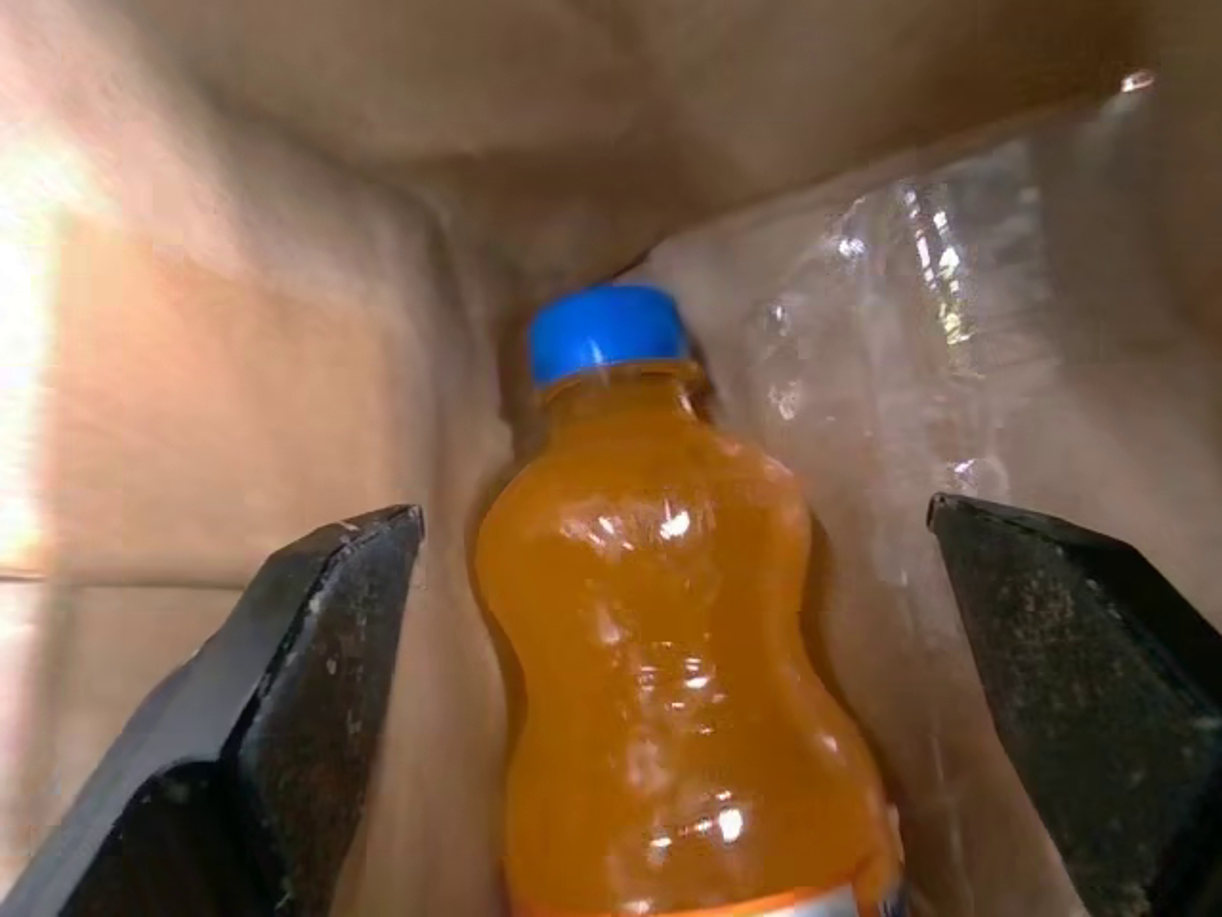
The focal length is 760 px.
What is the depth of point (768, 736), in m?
0.104
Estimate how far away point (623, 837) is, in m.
0.100
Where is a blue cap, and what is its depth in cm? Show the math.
Pixel: (606, 331)
Edge pixels: (527, 345), (679, 314)
Apparent span = √((679 - 527)² + (345 - 314)²) = 155 px
Actual span ≈ 2.7 cm
Depth = focal length · actual span / apparent span = 760 · 2.7 / 155 = 13.2 cm
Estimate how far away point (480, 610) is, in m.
0.126
